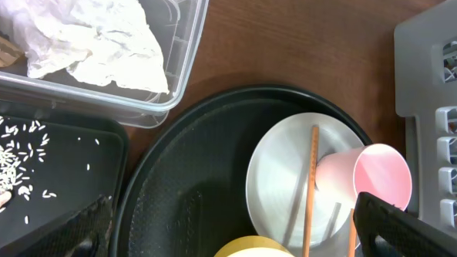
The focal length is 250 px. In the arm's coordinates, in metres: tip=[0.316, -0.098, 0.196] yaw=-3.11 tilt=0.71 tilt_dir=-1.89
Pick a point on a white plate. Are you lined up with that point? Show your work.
White plate: pixel (285, 171)
Where the gripper would land if it went straight down: (184, 181)
Gap right in the image ≈ 0.128 m
Gap up in the image ≈ 0.012 m
Image right, in the arm's axes = (cos(yaw), sin(yaw)) = (cos(-3.11), sin(-3.11)) = (-1.000, -0.032)
Image up, in the arm's axes = (-sin(yaw), cos(yaw)) = (0.032, -1.000)
Move = gap right * image right + gap up * image up = 0.128 * (-1.000, -0.032) + 0.012 * (0.032, -1.000) = (-0.128, -0.016) m
New position = tip + move = (0.316, -0.098) + (-0.128, -0.016) = (0.188, -0.114) m
Length of the move = sqrt((-0.128)^2 + (-0.016)^2) = 0.129 m
Lined up (within 0.02 m)? 0.129 >= 0.02, so no
